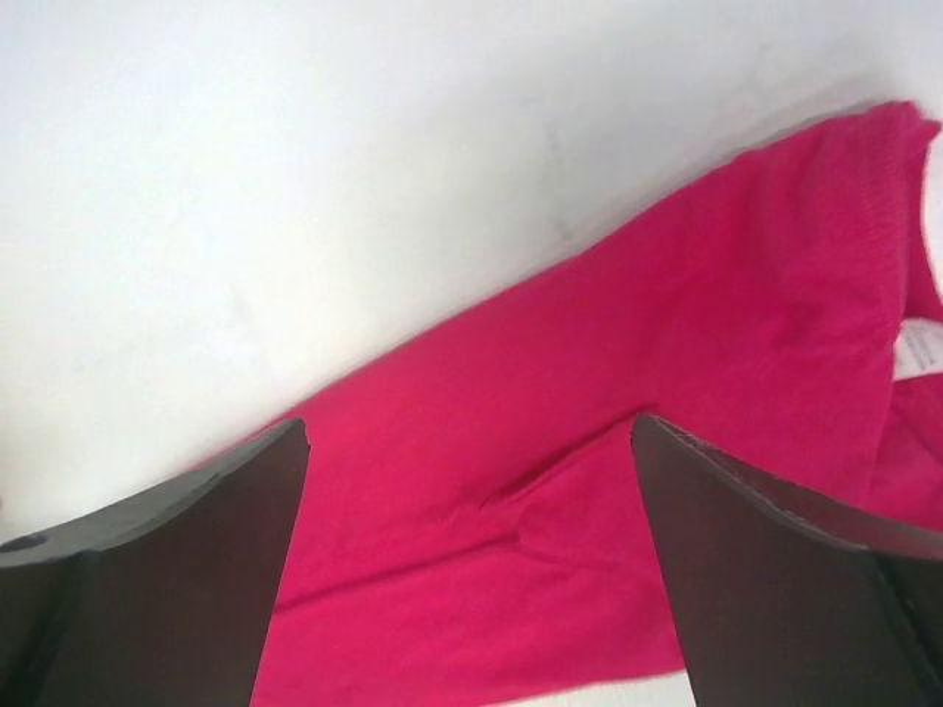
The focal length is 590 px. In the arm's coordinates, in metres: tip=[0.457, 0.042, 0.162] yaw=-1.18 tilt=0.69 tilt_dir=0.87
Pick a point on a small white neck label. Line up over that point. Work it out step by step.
Small white neck label: at (921, 351)
Going straight down, the gripper lands at: (581, 314)
Error right in the image ≈ 0.137 m
Error up in the image ≈ -0.003 m
Image right, in the arm's axes = (cos(yaw), sin(yaw)) = (cos(-1.18), sin(-1.18)) = (0.381, -0.925)
Image up, in the arm's axes = (-sin(yaw), cos(yaw)) = (0.925, 0.381)
Move = error right × image right + error up × image up = 0.137 × (0.381, -0.925) + (-0.003) × (0.925, 0.381) = (0.049, -0.128) m
New position = tip + move = (0.457, 0.042) + (0.049, -0.128) = (0.506, -0.086) m
Distance to move = √(0.049² + (-0.128)²) = 0.137 m
Already lined up (within 0.02 m)? 0.137 ≥ 0.02, so no
